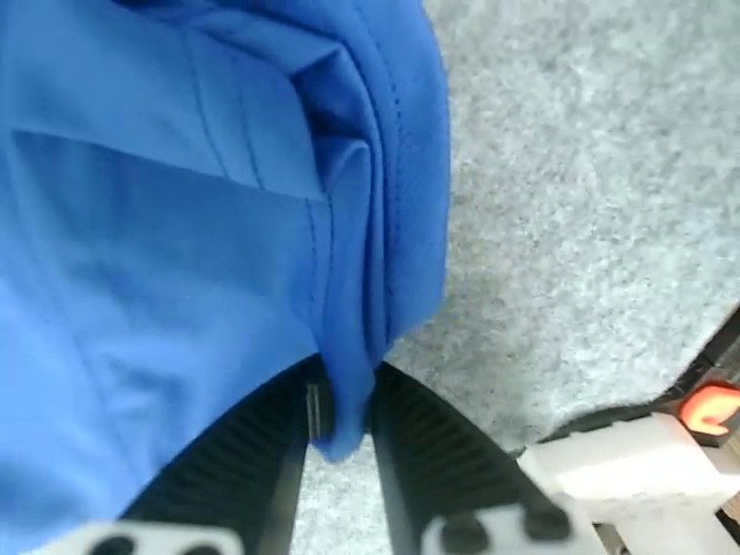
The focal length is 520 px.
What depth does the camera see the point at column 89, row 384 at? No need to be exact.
12 cm

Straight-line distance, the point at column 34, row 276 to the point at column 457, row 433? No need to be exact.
9 cm

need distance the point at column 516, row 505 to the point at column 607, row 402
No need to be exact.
11 cm

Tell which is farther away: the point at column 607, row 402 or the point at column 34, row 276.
The point at column 607, row 402

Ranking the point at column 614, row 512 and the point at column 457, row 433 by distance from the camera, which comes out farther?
The point at column 614, row 512

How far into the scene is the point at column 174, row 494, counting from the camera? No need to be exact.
8 cm

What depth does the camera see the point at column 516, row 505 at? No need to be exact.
8 cm

